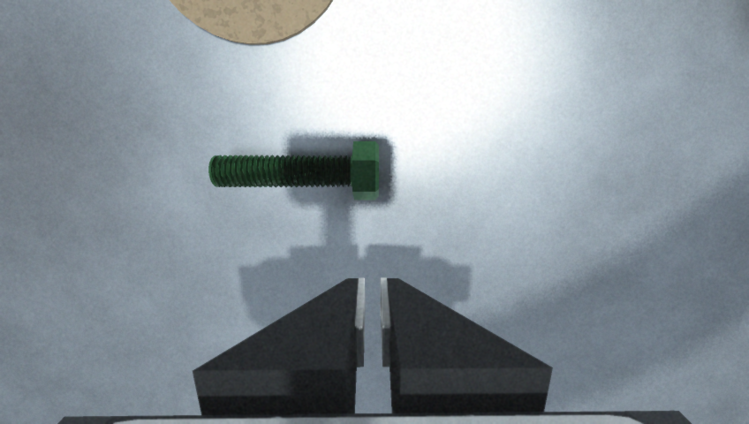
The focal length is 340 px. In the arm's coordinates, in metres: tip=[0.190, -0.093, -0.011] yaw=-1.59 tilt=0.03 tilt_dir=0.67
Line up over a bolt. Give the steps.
Bolt: at (302, 170)
Spot straight below the gripper: (374, 229)
Gap right in the image ≈ -0.033 m
Gap up in the image ≈ 0.036 m
Image right, in the arm's axes = (cos(yaw), sin(yaw)) = (cos(-1.59), sin(-1.59)) = (-0.019, -1.000)
Image up, in the arm's axes = (-sin(yaw), cos(yaw)) = (1.000, -0.019)
Move = gap right · image right + gap up · image up = -0.033 · (-0.019, -1.000) + 0.036 · (1.000, -0.019) = (0.037, 0.032) m
New position = tip + move = (0.190, -0.093) + (0.037, 0.032) = (0.227, -0.061) m
Length of the move = √(0.037² + 0.032²) = 0.049 m
Lined up already (within 0.02 m)? 0.049 ≥ 0.02, so no
